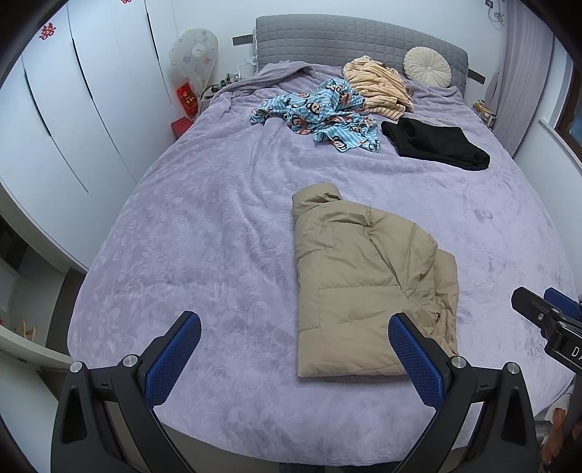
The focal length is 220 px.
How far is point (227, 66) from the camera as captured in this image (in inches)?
57.10

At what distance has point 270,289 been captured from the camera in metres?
0.444

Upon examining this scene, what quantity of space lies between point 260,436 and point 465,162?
42.53 inches

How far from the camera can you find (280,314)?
41.2 centimetres

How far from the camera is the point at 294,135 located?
2.445 feet

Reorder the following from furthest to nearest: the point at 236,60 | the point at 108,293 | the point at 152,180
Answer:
the point at 236,60, the point at 152,180, the point at 108,293

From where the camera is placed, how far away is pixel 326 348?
0.947 feet

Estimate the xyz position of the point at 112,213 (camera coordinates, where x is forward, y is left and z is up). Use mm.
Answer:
(1257, 1335, 261)

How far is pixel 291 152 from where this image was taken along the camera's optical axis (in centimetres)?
68.7

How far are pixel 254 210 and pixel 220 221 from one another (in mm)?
89

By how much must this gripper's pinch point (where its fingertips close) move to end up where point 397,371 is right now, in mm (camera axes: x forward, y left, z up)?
(134, -150, -142)

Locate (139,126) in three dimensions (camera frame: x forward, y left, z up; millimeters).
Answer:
(1275, 1210, 972)

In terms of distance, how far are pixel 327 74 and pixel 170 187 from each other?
116.8 centimetres

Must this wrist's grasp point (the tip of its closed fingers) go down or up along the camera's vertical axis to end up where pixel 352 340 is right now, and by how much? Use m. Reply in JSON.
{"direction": "down", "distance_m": 0.092}

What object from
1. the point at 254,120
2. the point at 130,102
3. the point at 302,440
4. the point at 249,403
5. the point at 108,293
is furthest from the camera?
the point at 130,102

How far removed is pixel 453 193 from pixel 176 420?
0.933 metres

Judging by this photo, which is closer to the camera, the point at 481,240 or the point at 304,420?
the point at 304,420

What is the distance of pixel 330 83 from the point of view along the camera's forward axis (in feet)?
2.321

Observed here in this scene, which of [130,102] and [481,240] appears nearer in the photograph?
[481,240]

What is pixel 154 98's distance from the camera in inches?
50.99

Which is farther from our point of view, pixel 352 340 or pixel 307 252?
pixel 307 252

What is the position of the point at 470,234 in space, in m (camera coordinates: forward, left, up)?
(0.489, -0.499, 0.040)

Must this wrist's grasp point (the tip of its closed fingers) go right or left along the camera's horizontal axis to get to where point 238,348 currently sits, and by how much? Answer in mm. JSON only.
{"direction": "left", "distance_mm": 98}

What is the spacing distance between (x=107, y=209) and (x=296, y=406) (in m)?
1.699

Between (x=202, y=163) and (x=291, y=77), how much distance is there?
888mm

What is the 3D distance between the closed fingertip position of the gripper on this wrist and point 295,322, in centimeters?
28.7

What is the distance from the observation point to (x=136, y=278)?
0.451m
